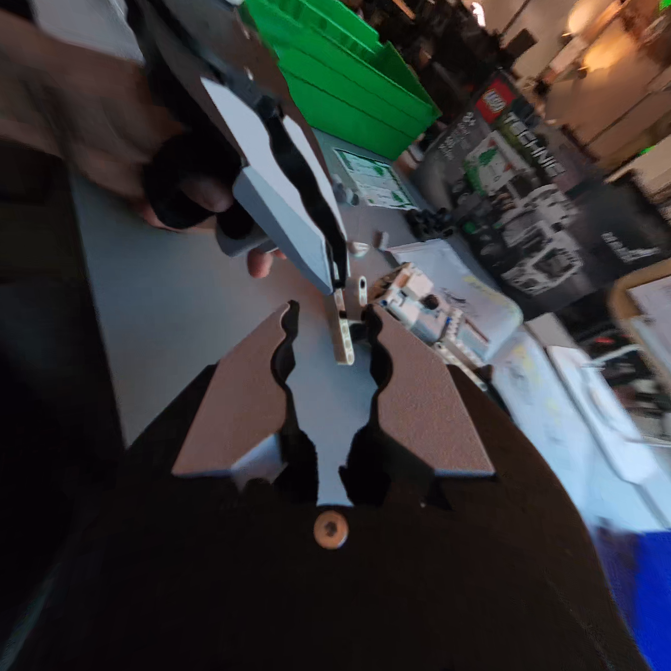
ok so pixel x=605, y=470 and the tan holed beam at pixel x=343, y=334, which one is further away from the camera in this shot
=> pixel x=605, y=470
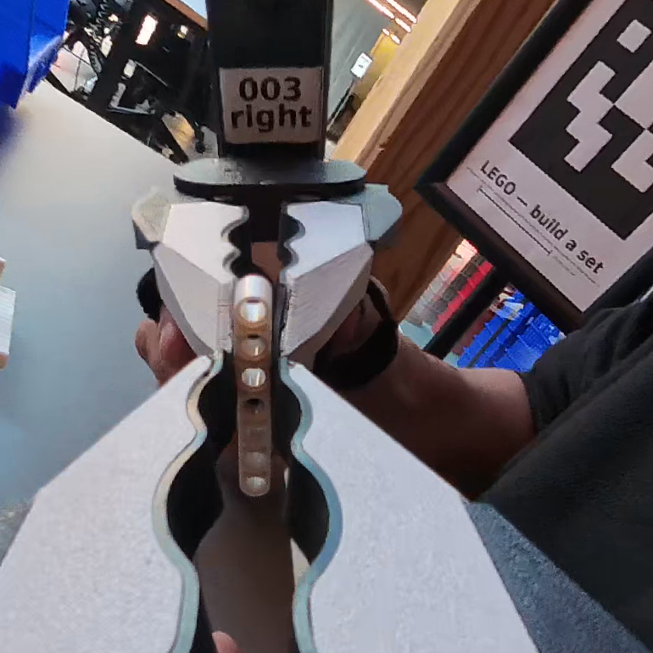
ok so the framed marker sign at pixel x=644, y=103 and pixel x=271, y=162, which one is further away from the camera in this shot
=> framed marker sign at pixel x=644, y=103
